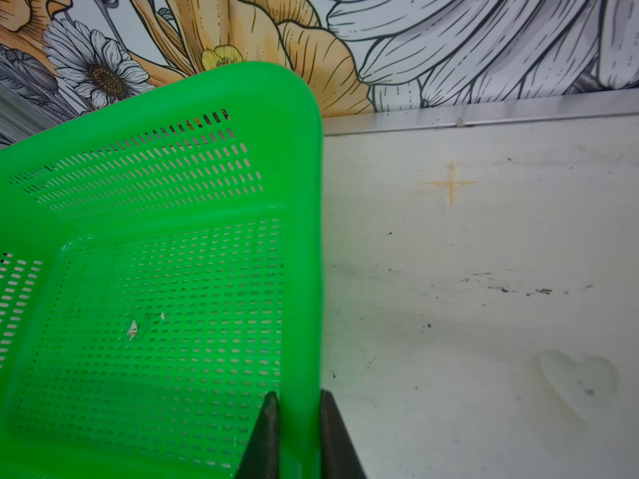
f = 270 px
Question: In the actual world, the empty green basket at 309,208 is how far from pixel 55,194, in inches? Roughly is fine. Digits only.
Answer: 11

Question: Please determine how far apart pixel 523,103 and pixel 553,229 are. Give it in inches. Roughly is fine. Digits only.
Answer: 5

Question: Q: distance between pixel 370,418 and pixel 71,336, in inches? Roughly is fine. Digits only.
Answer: 11

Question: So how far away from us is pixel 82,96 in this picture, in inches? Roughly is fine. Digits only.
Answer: 13

